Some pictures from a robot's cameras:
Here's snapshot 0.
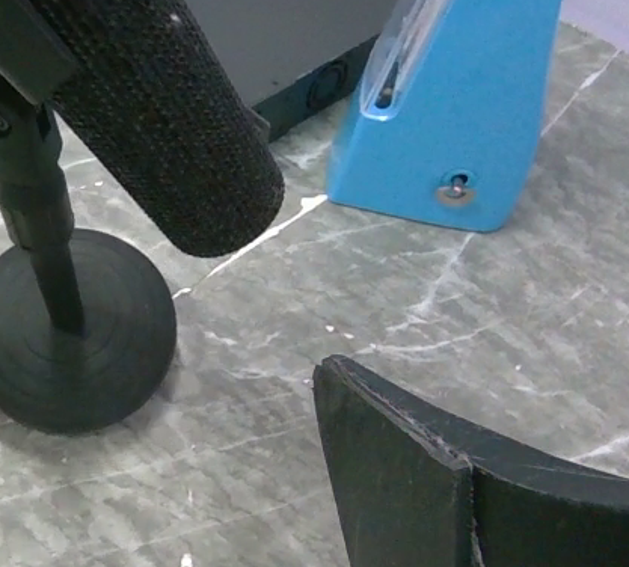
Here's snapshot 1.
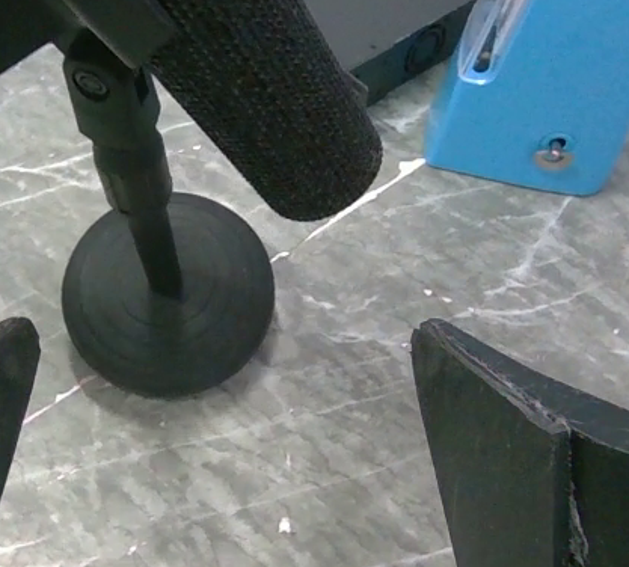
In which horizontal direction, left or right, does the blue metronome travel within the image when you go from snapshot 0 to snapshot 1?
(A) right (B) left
(A)
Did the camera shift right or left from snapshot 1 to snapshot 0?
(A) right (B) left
(A)
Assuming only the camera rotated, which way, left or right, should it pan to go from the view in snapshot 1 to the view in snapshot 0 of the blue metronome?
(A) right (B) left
(A)
